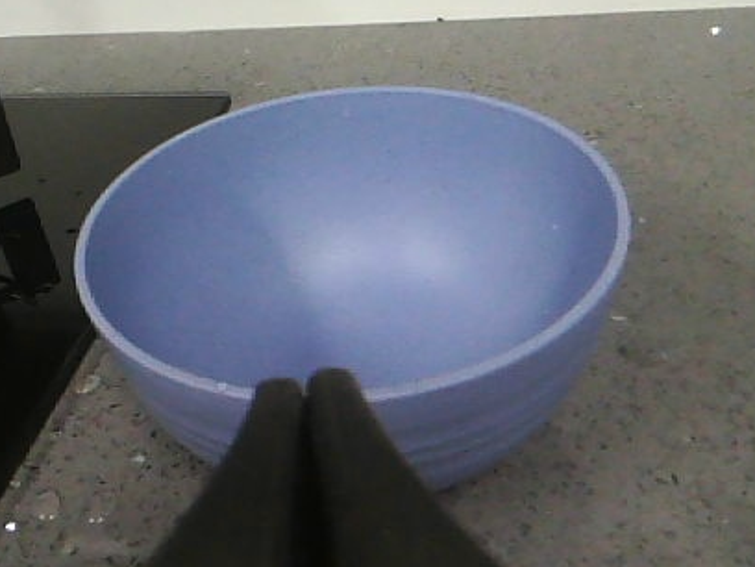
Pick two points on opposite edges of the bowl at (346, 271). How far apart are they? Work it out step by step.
Real size: about 13.5 cm
Opposite edges: (77, 247), (605, 307)
Apparent size = sqrt((605 - 77)^2 + (307 - 247)^2) = 531 px
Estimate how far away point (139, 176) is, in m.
0.280
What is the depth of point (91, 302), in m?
0.222
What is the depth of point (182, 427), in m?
0.215
